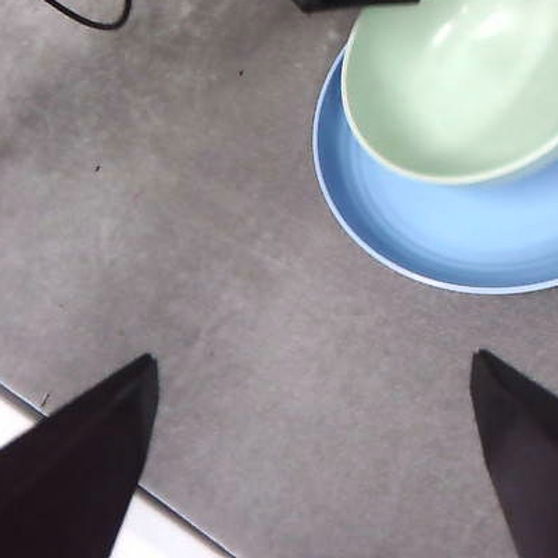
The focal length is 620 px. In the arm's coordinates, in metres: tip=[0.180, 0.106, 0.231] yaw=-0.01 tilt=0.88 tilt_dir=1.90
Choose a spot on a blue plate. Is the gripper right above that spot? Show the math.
Blue plate: at (544, 228)
Going straight down, the gripper lands at: (471, 461)
Offset right in the picture ≈ 0.049 m
Offset up in the picture ≈ 0.111 m
Picture right, in the arm's axes = (cos(yaw), sin(yaw)) = (cos(-0.01), sin(-0.01)) = (1.000, -0.010)
Picture up, in the arm's axes = (-sin(yaw), cos(yaw)) = (0.010, 1.000)
Move = offset right * picture right + offset up * picture up = 0.049 * (1.000, -0.010) + 0.111 * (0.010, 1.000) = (0.050, 0.111) m
Target = tip + move = (0.180, 0.106) + (0.050, 0.111) = (0.230, 0.217) m
Length of the move = sqrt(0.050^2 + 0.111^2) = 0.122 m
Lined up (within 0.02 m)? 0.122 >= 0.02, so no
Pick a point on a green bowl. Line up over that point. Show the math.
Green bowl: at (471, 85)
Going straight down, the gripper lands at: (471, 461)
Offset right in the picture ≈ 0.023 m
Offset up in the picture ≈ 0.192 m
Picture right, in the arm's axes = (cos(yaw), sin(yaw)) = (cos(-0.01), sin(-0.01)) = (1.000, -0.010)
Picture up, in the arm's axes = (-sin(yaw), cos(yaw)) = (0.010, 1.000)
Move = offset right * picture right + offset up * picture up = 0.023 * (1.000, -0.010) + 0.192 * (0.010, 1.000) = (0.025, 0.192) m
Target = tip + move = (0.180, 0.106) + (0.025, 0.192) = (0.205, 0.298) m
Length of the move = sqrt(0.025^2 + 0.192^2) = 0.194 m
Lined up already (within 0.02 m)? 0.194 >= 0.02, so no
